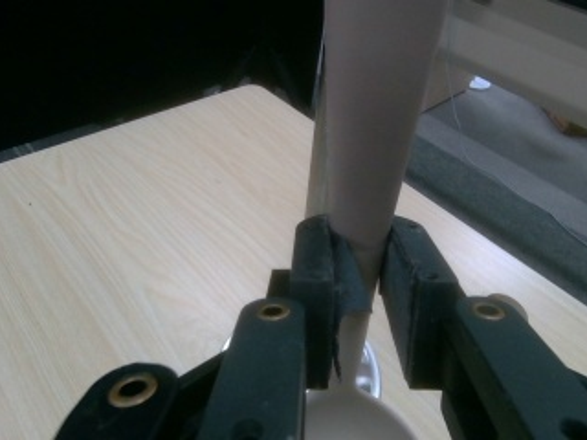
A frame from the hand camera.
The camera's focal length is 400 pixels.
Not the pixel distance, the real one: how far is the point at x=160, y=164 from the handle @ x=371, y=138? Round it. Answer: About 49 cm, straight-line.
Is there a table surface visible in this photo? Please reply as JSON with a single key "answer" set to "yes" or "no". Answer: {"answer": "yes"}
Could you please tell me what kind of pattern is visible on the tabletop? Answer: Light wood grain
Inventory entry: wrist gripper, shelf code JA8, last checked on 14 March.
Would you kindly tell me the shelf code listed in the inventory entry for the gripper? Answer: JA8
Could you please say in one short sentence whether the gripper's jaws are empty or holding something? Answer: The gripper's jaws are holding a pale, long object.
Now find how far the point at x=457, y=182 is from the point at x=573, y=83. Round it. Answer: They're about 45 cm apart.
